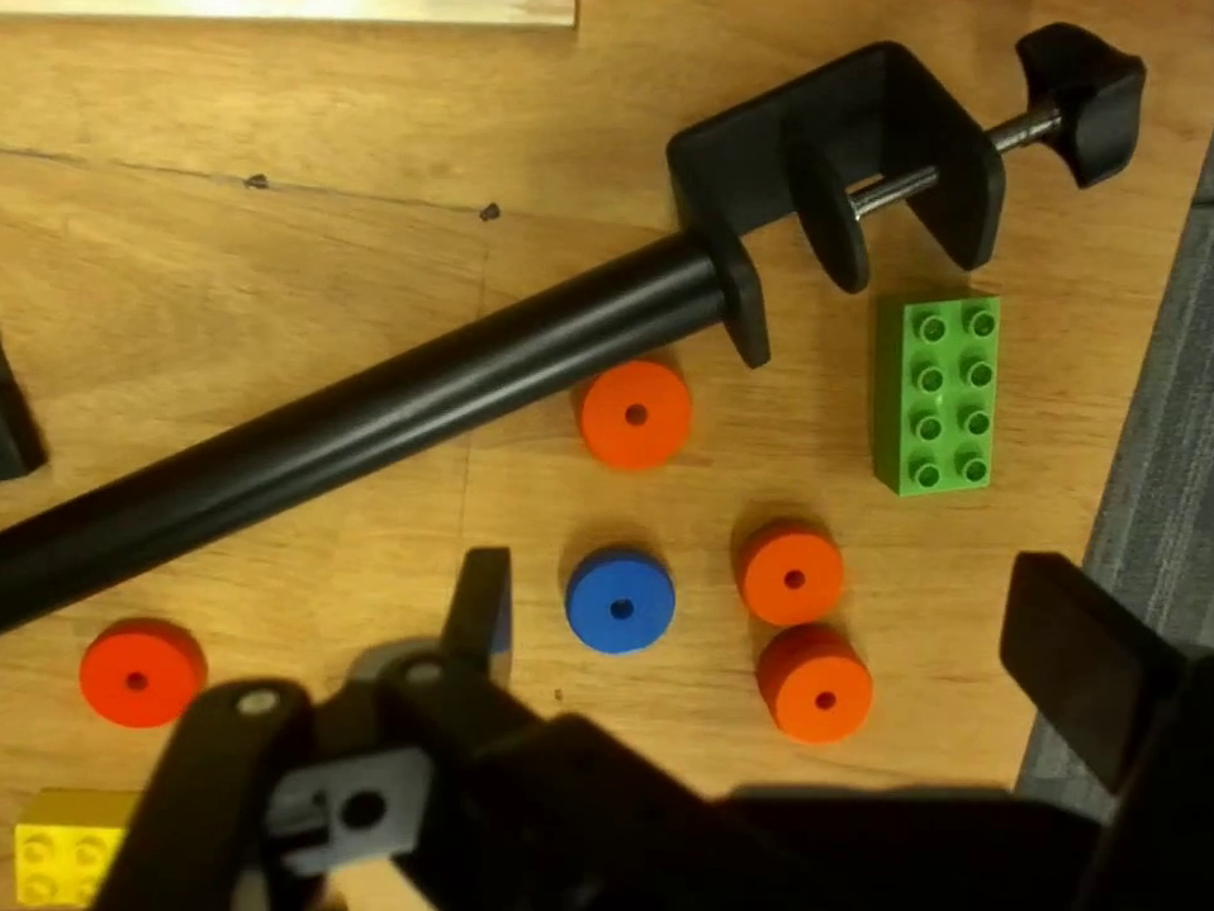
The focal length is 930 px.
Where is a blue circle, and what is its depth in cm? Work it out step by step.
Pixel: (620, 591)
Endpoints: (565, 600), (676, 600)
Size in pixels = 676 - 565 = 111 px
True size: about 3.8 cm
Depth = focal length * true size / size in pixels = 930 * 3.8 / 111 = 31.8 cm
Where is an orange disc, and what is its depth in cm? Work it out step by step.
Pixel: (781, 570)
Endpoints: (740, 579), (843, 565)
Size in pixels = sqrt((843 - 740)^2 + (579 - 565)^2) = 104 px
True size: about 3.6 cm
Depth = focal length * true size / size in pixels = 930 * 3.6 / 104 = 32.2 cm
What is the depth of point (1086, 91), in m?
0.235
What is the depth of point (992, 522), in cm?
33.0
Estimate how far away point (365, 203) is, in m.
0.273
